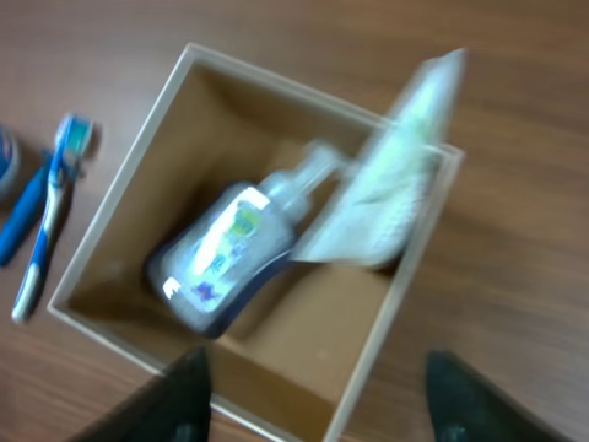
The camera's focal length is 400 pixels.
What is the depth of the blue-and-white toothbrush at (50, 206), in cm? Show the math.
Real size ~ 18.6 cm
Edges: (13, 320), (79, 118)
Size in pixels = sqrt((79 - 13)**2 + (320 - 118)**2) = 213 px
Distance from the camera = focal length * real size / size in pixels = 400 * 18.6 / 213 = 34.9 cm
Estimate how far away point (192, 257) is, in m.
0.29
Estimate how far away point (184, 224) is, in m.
0.34
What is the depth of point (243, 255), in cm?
28.6
